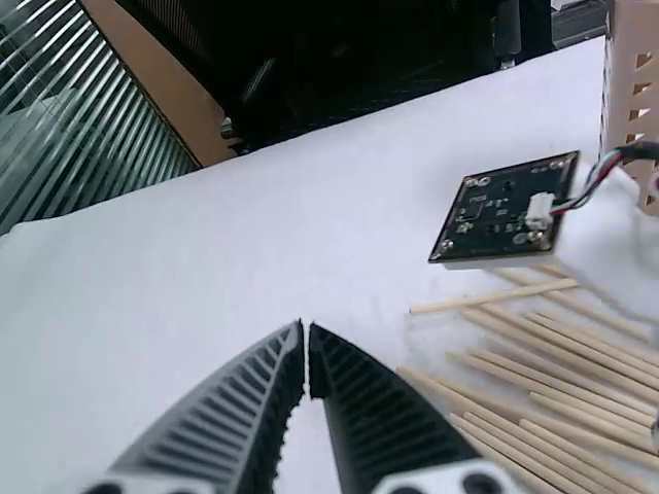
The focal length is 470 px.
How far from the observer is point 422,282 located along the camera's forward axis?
312 mm

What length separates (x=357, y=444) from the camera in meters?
0.09

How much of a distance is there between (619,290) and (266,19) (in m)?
0.58

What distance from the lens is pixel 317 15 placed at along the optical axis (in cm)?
64.8

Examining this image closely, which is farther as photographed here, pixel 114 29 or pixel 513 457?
pixel 114 29

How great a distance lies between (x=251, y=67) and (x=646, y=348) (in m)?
0.64

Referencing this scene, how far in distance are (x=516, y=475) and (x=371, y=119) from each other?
338mm

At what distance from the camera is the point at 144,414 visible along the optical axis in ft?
1.07

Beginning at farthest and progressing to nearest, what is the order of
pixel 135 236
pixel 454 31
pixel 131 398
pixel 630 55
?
1. pixel 454 31
2. pixel 135 236
3. pixel 131 398
4. pixel 630 55

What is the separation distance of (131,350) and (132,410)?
0.06 meters

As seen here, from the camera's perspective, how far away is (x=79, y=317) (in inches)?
16.92

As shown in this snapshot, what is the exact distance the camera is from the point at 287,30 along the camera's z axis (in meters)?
0.67

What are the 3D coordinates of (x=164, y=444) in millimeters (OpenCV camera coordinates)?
(-30, 38, 89)

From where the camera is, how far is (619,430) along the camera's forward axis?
0.718ft

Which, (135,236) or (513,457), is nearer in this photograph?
(513,457)

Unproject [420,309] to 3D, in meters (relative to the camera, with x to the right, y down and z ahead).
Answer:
(0.064, 0.042, 0.296)

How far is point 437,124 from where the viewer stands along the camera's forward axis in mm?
425

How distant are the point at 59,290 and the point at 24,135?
0.37m

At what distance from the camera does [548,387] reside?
0.788 ft

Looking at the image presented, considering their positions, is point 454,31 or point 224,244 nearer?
point 224,244

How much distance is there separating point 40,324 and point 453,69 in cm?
62.6

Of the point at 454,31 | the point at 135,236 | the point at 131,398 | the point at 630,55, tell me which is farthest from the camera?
the point at 454,31

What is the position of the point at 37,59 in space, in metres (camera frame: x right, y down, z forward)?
(-0.445, -0.289, 0.740)
